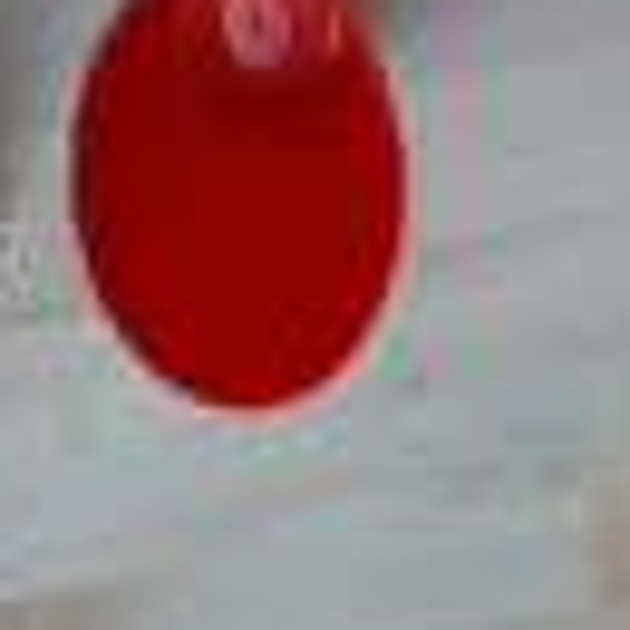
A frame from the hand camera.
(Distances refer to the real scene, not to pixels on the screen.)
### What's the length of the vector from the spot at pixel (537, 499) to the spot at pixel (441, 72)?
I get 10.4 centimetres.

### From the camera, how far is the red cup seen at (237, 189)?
I'd say 30.3 centimetres.

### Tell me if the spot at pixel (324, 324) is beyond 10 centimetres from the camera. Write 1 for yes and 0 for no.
1

